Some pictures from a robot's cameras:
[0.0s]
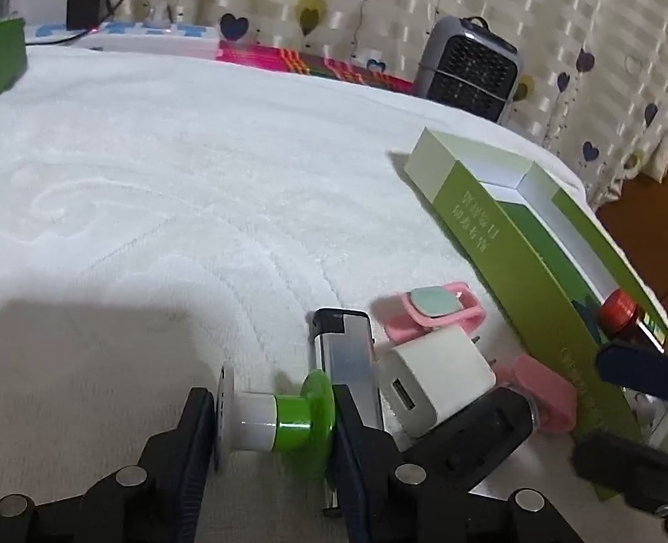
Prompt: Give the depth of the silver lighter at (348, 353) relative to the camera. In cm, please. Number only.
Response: 14.3

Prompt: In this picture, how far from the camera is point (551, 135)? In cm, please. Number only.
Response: 90.2

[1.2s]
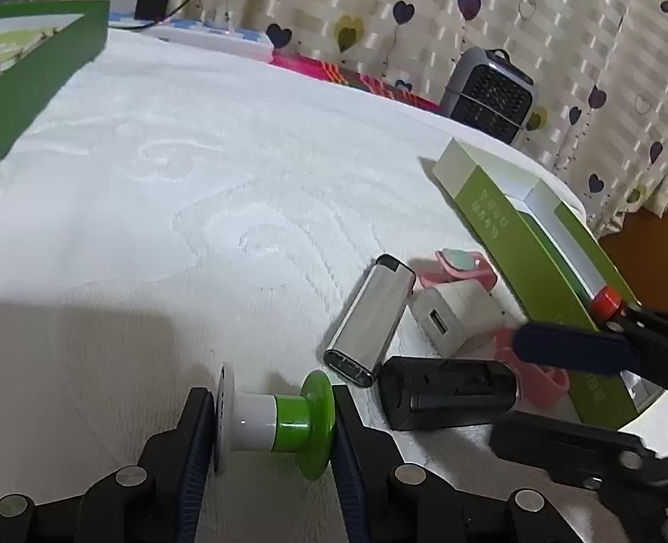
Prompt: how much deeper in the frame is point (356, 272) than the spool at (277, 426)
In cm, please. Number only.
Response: 9.8

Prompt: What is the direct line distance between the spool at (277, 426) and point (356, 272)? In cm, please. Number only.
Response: 10.9

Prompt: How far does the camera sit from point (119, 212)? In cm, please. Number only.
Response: 15.8

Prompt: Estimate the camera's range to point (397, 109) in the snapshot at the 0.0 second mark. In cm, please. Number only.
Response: 36.5

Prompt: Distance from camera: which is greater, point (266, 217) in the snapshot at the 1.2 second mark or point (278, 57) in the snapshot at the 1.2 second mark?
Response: point (278, 57) in the snapshot at the 1.2 second mark

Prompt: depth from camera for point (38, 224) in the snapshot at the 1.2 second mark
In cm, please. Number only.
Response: 13.4

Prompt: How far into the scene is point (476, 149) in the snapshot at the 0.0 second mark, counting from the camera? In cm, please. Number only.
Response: 28.2

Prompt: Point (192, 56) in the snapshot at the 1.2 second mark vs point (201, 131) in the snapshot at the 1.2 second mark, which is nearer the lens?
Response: point (201, 131) in the snapshot at the 1.2 second mark

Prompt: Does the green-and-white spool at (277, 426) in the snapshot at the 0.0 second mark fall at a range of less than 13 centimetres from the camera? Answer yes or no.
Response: yes

